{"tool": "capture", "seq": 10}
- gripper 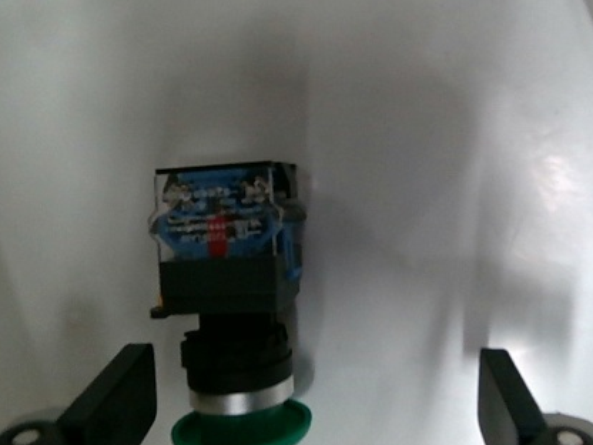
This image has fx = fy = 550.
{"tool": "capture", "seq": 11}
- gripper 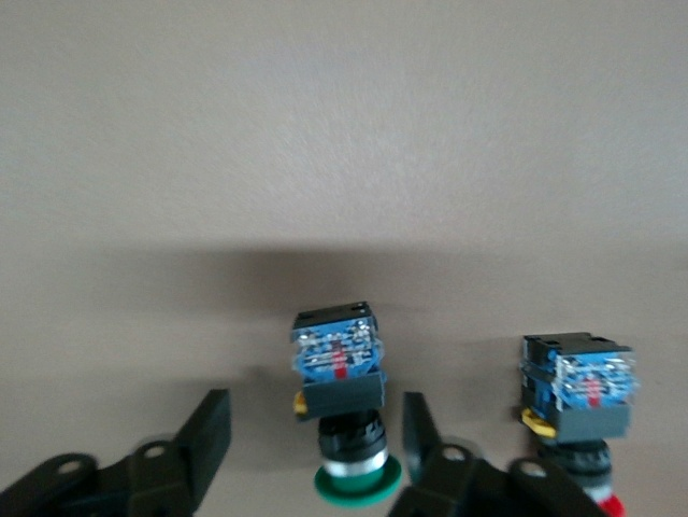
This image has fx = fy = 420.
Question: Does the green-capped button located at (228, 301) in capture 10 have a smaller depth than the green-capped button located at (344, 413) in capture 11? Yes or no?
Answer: Yes.

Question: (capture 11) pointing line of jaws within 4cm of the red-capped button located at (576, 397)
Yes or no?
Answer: No.

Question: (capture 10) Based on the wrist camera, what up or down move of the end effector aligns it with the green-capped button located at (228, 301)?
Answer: 2.5cm up.

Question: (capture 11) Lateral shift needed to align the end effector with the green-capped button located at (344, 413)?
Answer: 1.0cm to the right.

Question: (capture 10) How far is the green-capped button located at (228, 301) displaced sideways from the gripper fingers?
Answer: 2.3cm to the left.

